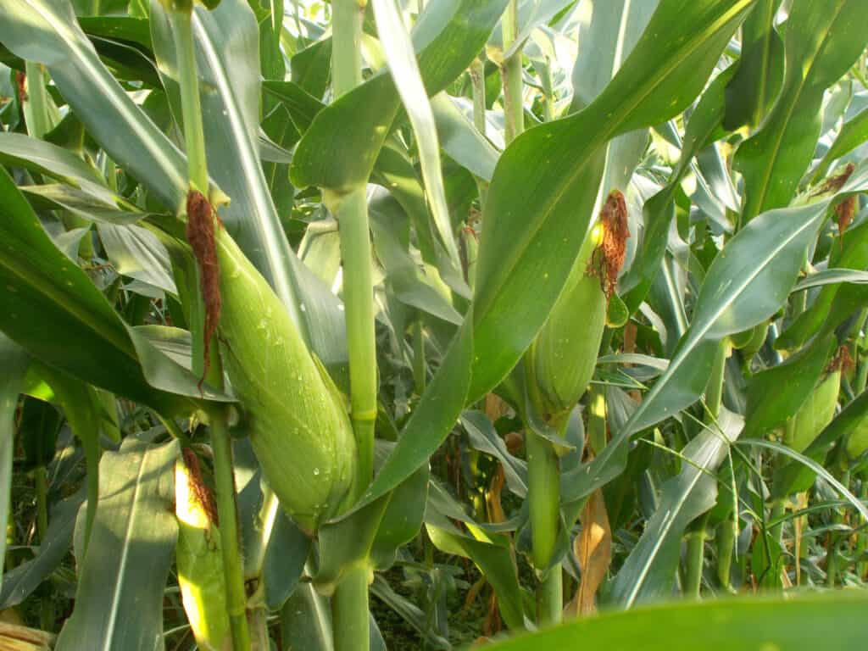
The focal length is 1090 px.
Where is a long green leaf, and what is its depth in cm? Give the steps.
Pixel: (675, 516)
Opposite edges: (625, 607), (730, 412)
Size in the image = sqrt((730 - 625)^2 + (607 - 412)^2) = 221 px
Actual size ≈ 26.1 cm
Distance = focal length * actual size / size in the image = 1090 * 26.1 / 221 = 128.7 cm
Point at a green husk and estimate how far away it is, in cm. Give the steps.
Pixel: (284, 394)
Opposite edges: (219, 227), (328, 516)
Size in the image = sqrt((328 - 219)^2 + (516 - 227)^2) = 309 px
Actual size ≈ 25.0 cm
Distance = focal length * actual size / size in the image = 1090 * 25.0 / 309 = 88.2 cm
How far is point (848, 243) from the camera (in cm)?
140.9
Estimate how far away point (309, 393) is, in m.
0.882
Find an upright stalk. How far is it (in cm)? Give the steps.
Pixel: (360, 322)
Opposite edges: (336, 9), (364, 489)
Size in the image = sqrt((364 - 336)^2 + (489 - 9)^2) = 481 px
Actual size ≈ 41.4 cm
Distance = focal length * actual size / size in the image = 1090 * 41.4 / 481 = 93.8 cm
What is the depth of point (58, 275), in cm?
87.8
